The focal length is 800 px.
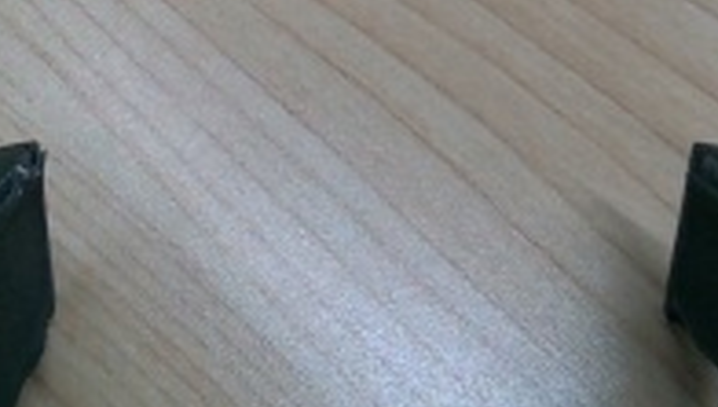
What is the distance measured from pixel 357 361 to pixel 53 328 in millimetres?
39

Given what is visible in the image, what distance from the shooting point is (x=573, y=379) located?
0.103m

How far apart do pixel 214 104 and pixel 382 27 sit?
0.095 feet

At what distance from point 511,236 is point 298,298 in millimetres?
30

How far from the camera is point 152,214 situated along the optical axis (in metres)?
0.107

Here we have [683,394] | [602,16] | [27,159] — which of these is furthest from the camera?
[602,16]

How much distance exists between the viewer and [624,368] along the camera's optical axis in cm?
10.4

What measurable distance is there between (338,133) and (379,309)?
0.026 metres

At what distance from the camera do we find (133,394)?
9.8 centimetres

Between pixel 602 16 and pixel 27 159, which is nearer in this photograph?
pixel 27 159

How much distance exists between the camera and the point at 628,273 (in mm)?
109

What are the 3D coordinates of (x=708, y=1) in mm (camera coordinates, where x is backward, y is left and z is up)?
(-129, -55, 32)

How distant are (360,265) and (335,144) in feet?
0.060

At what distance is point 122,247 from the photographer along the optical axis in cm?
10.5

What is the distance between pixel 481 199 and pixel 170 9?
56 millimetres

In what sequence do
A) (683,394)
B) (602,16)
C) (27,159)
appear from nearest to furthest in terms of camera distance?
1. (27,159)
2. (683,394)
3. (602,16)

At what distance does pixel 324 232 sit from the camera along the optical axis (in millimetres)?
108

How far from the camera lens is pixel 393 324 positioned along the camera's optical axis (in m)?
0.104

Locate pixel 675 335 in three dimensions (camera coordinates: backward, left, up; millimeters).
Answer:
(-106, -40, -16)

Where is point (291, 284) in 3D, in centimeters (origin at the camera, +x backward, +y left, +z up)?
(-10.5, 0.9, -1.0)

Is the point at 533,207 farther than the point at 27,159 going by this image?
Yes

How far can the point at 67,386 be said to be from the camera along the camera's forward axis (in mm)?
97

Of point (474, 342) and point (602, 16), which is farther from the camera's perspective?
point (602, 16)
